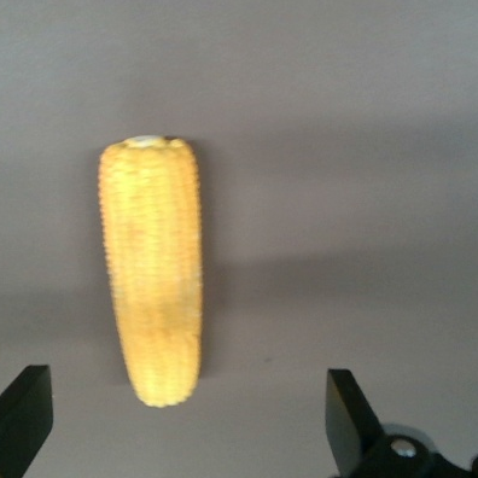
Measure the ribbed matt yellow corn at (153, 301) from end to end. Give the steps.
Real size ≈ 15.4 cm
Edge pixels: (146, 136), (159, 405)
Size in the image = √((159 - 146)² + (405 - 136)²) = 269 px
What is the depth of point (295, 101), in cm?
26.4
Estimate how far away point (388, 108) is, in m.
0.265
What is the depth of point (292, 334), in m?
0.300
